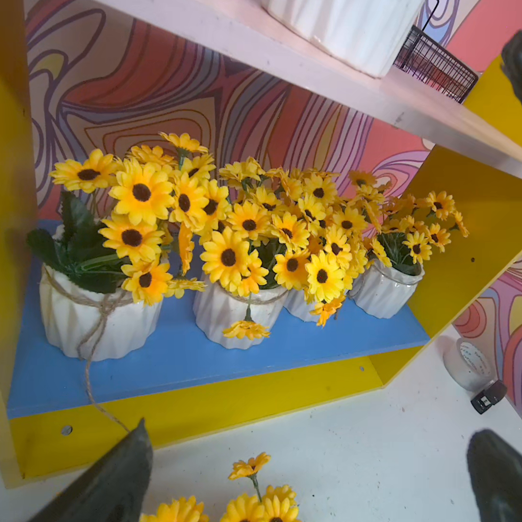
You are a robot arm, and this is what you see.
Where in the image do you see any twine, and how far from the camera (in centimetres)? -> (95, 375), 26.4 cm
